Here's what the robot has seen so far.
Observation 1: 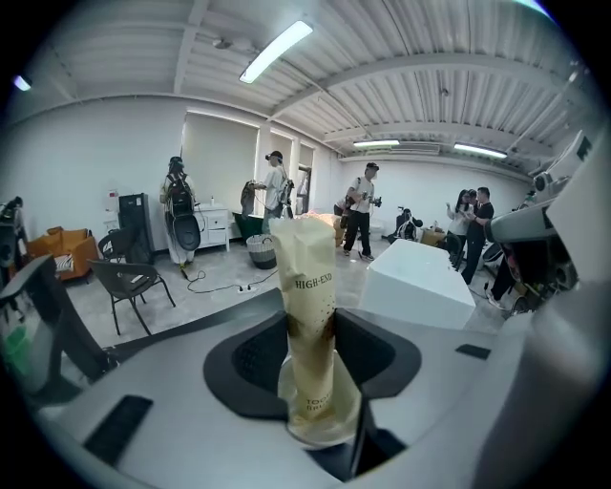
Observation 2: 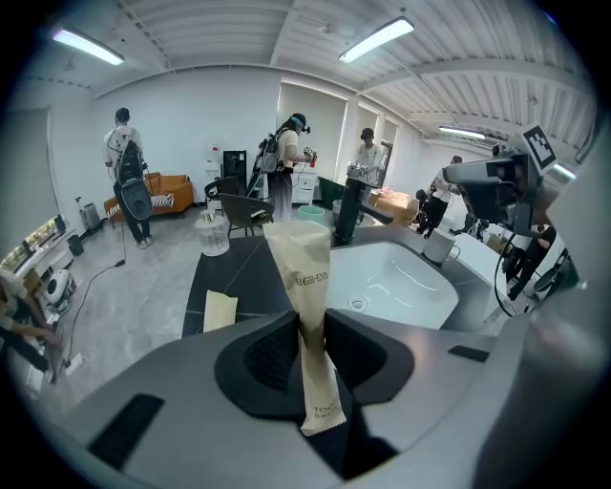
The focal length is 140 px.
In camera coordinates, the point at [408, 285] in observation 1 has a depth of 2.6 ft.
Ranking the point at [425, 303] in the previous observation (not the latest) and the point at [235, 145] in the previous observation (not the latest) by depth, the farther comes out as the point at [235, 145] in the previous observation (not the latest).
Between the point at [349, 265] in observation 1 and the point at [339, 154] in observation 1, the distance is 13.6 ft.
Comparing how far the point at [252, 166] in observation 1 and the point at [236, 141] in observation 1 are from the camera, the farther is the point at [252, 166] in observation 1.
